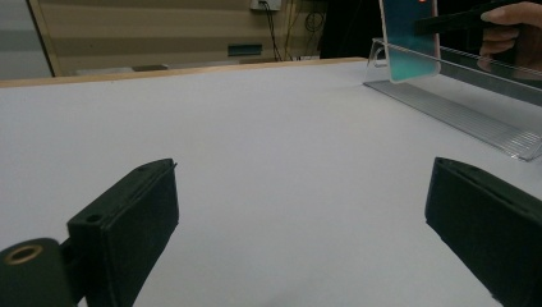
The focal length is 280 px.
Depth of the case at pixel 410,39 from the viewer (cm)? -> 40.6 cm
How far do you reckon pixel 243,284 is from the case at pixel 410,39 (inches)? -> 16.3 in
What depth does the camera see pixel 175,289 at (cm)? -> 14.4 cm
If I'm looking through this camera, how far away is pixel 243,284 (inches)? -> 5.9 in
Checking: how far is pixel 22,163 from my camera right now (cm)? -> 21.5 cm
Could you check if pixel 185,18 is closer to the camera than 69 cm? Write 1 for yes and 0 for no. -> 0
